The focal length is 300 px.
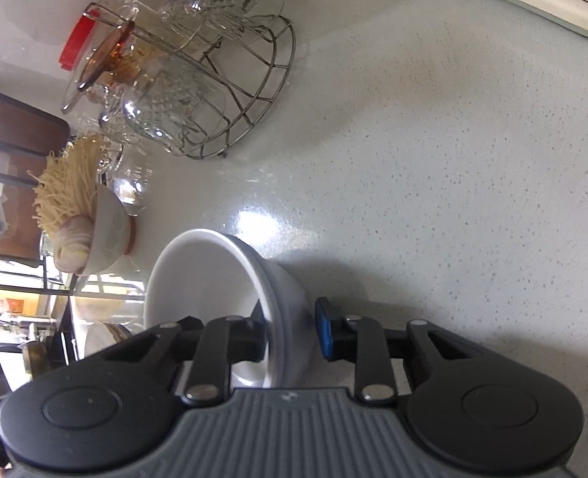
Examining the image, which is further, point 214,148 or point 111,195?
point 111,195

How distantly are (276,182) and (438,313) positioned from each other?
14.0 cm

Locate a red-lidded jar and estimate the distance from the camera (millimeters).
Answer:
[77,42], 239 millimeters

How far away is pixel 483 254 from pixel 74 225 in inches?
13.91

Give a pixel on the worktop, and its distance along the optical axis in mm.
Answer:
[428,187], 151 mm

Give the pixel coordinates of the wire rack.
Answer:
[206,78]

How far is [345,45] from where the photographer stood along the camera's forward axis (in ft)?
0.632

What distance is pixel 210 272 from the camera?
0.567ft

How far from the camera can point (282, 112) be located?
219mm

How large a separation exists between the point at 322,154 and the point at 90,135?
0.280 m

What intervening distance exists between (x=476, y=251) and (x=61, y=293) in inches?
28.11

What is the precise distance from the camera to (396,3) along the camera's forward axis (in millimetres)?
168

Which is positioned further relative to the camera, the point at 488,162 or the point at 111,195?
the point at 111,195

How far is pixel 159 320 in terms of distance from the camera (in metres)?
0.169

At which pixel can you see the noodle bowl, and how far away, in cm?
[105, 231], 28.0 cm

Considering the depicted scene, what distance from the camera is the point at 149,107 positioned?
18.5 centimetres

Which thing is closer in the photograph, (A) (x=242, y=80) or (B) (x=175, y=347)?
(B) (x=175, y=347)

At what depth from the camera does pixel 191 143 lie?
10.89 inches

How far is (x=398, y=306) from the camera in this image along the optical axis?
0.152 meters

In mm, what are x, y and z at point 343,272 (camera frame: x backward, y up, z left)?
(-174, -20, -29)

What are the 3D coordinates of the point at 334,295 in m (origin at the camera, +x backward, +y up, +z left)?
(-0.175, -0.034, -0.024)
